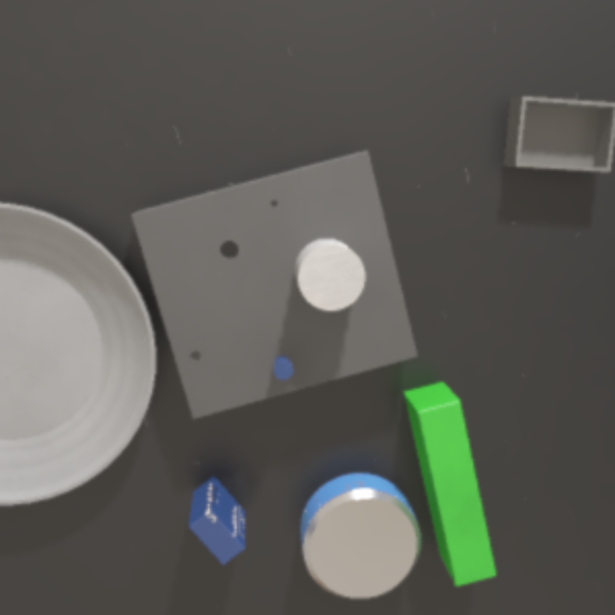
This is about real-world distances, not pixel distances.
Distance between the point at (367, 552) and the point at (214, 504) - 11.5 centimetres
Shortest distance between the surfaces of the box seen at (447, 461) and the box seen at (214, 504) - 13.6 centimetres
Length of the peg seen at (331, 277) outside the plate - 3.1 centimetres
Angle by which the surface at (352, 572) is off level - 0°
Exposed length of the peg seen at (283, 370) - 1.4 centimetres
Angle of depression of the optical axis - 77°
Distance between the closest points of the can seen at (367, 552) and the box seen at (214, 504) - 4.2 centimetres
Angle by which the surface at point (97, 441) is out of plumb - 62°
